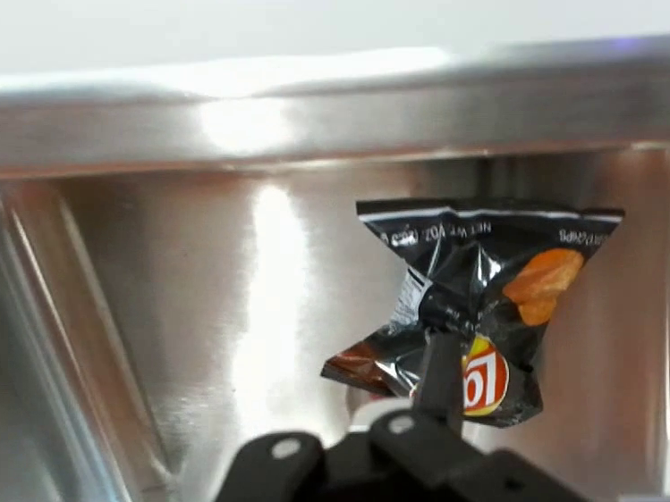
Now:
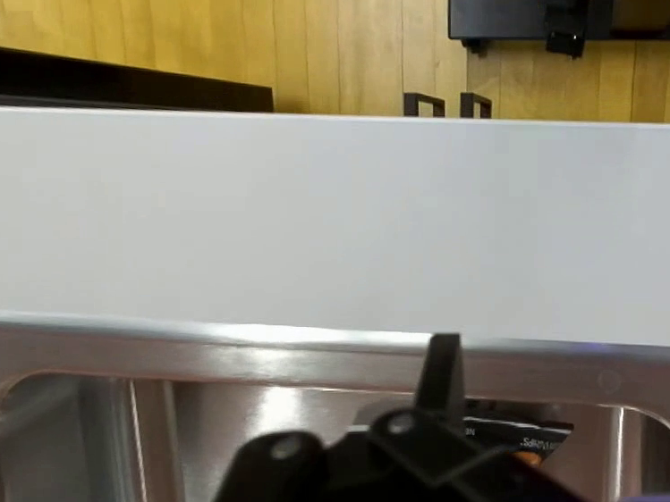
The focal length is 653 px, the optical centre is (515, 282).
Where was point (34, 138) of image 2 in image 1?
out of view
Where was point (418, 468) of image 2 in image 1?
on the gripper
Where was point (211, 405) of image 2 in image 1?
[135, 240]
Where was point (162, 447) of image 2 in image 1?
[83, 301]
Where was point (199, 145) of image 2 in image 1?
out of view
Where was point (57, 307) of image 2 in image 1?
out of view
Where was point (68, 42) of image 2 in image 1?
out of view
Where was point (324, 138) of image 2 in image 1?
out of view
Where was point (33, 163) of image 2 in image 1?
out of view
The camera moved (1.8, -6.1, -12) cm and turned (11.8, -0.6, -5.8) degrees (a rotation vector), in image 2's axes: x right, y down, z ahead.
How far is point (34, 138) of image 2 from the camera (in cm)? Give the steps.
Match in image 1: out of view, so can't triangulate
Depth by eye ≈ 34.4 cm
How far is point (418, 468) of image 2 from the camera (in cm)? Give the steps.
Match in image 1: it moves with the camera, so can't triangulate
Depth by eye ≈ 9.8 cm
